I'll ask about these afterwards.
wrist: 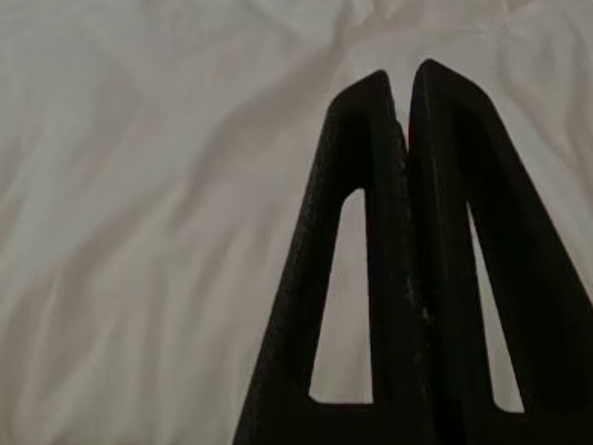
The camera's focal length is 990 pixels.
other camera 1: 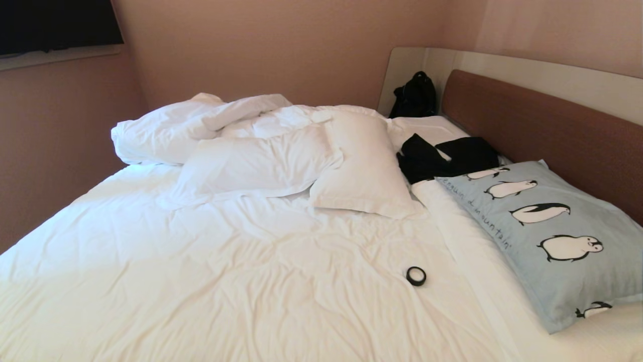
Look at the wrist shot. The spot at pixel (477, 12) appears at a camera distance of 0.630 m.
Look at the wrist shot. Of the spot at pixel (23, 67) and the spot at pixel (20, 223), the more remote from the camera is the spot at pixel (23, 67).
